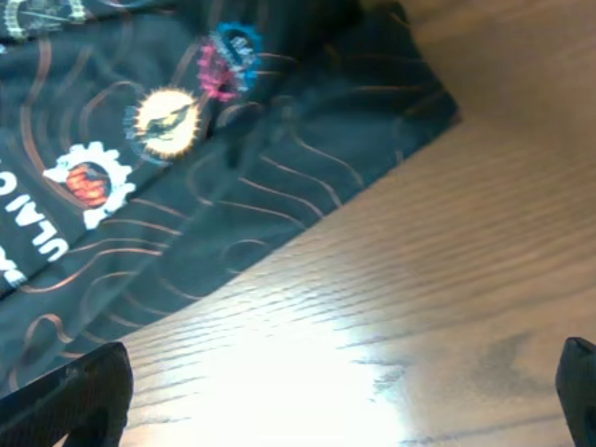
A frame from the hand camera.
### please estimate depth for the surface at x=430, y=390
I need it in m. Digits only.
0.255

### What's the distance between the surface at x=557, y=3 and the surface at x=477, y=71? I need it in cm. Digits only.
6.0

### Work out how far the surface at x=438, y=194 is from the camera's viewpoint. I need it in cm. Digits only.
24.5

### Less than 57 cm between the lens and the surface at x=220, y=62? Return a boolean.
True

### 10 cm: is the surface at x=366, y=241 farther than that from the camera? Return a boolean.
True

